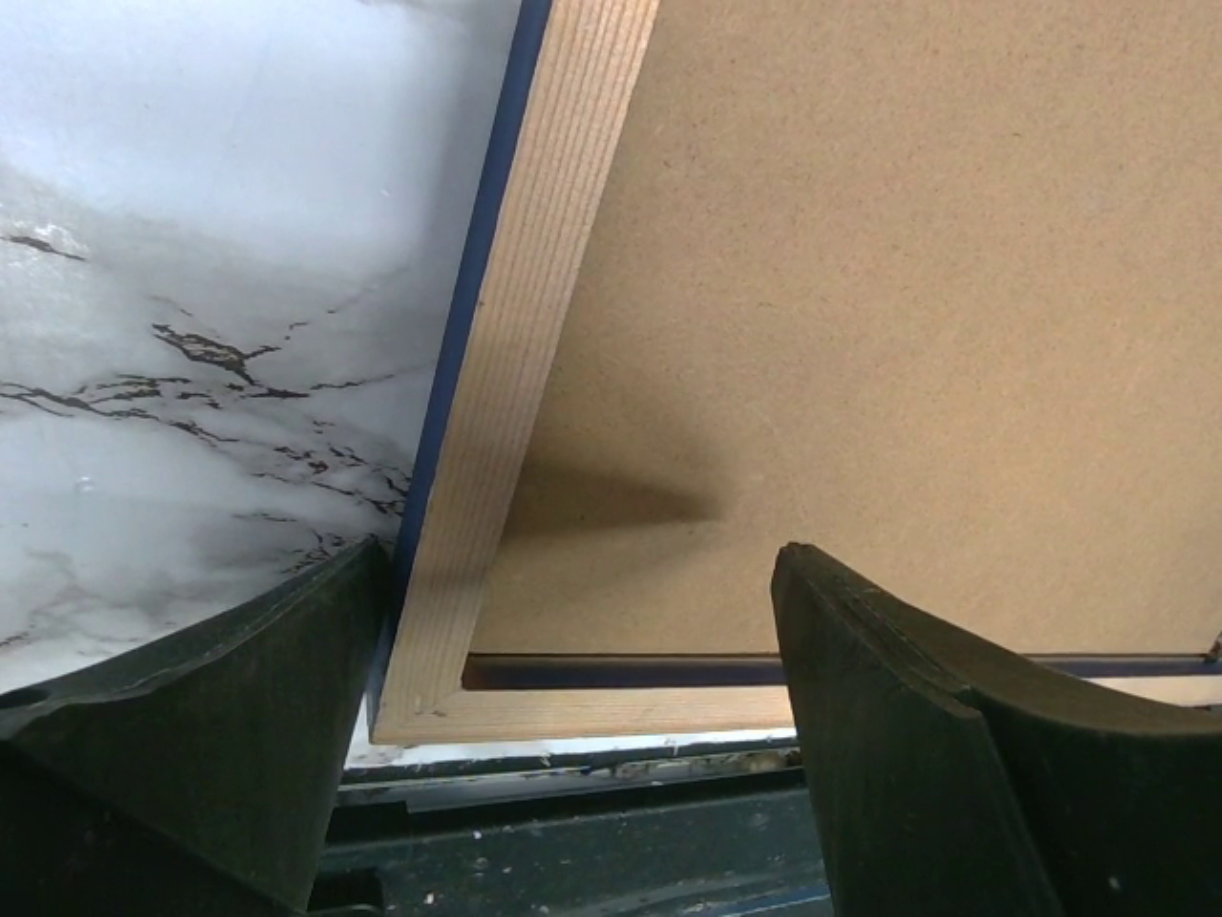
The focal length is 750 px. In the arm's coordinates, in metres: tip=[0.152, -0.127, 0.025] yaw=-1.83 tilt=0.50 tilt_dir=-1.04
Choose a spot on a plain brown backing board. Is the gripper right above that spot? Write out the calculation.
Plain brown backing board: pixel (892, 323)
Spot straight below the gripper: (569, 536)
Gap right in the image ~ 0.074 m
Gap up in the image ~ 0.036 m
Image right, in the arm's axes = (cos(yaw), sin(yaw)) = (cos(-1.83), sin(-1.83)) = (-0.256, -0.967)
Image up, in the arm's axes = (-sin(yaw), cos(yaw)) = (0.967, -0.256)
Move = gap right * image right + gap up * image up = 0.074 * (-0.256, -0.967) + 0.036 * (0.967, -0.256) = (0.016, -0.081) m
Target = tip + move = (0.152, -0.127) + (0.016, -0.081) = (0.168, -0.208) m
Distance to move = sqrt(0.016**2 + (-0.081)**2) = 0.083 m
Lined up (within 0.02 m)? 0.083 >= 0.02, so no
